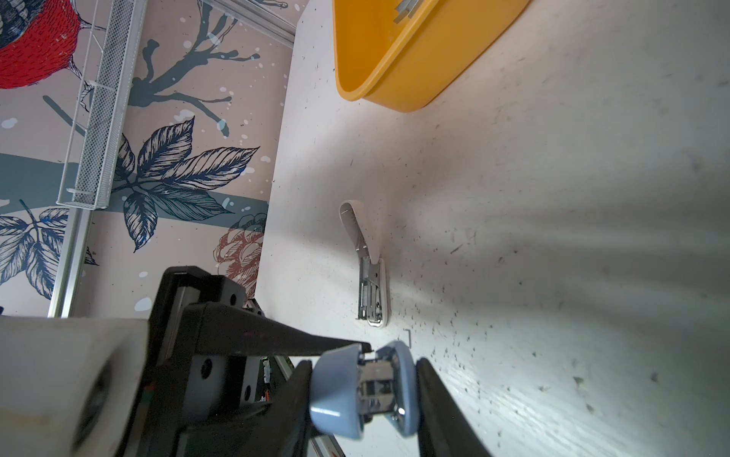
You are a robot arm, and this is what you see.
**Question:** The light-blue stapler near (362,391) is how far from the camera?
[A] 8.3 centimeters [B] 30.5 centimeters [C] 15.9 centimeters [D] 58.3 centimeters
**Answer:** A

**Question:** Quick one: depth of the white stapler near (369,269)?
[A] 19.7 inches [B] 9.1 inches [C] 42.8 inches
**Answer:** B

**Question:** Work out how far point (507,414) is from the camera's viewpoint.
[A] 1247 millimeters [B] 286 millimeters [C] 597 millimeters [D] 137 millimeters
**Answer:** D

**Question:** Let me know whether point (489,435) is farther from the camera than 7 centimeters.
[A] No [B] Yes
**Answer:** B

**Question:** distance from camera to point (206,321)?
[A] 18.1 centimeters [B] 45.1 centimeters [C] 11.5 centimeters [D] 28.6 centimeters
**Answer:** C

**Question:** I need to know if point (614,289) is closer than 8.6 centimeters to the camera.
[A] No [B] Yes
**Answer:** A

